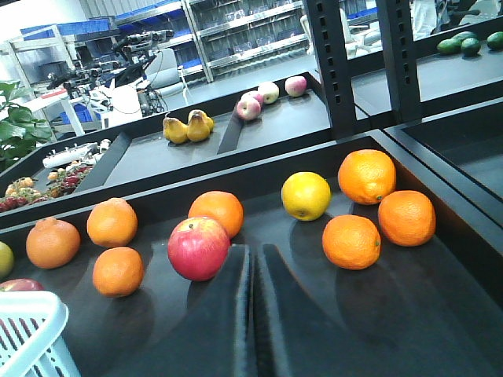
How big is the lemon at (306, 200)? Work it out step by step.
Actual span ≈ 8.3 cm
Edges: (306, 172), (306, 221)
Span in pixels = 221 - 172 = 49 px
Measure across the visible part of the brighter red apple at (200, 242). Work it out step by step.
Actual span ≈ 9.2 cm
Edges: (183, 276), (212, 219)
Span in pixels = √((212 - 183)² + (276 - 219)²) = 64 px
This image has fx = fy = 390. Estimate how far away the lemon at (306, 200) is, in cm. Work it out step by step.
Distance from the camera = focal length × actual span / span in pixels = 390 × 8.3 / 49 = 66.1 cm
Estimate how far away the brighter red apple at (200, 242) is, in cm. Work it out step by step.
Distance from the camera = focal length × actual span / span in pixels = 390 × 9.2 / 64 = 56.1 cm
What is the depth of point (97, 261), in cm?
62.6
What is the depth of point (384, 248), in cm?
54.5
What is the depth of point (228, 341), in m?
0.068
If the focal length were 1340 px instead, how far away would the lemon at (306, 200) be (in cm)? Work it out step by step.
Distance from the camera = focal length × actual span / span in pixels = 1340 × 8.3 / 49 = 227.0 cm
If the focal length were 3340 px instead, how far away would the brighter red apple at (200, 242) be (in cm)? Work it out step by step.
Distance from the camera = focal length × actual span / span in pixels = 3340 × 9.2 / 64 = 480.1 cm
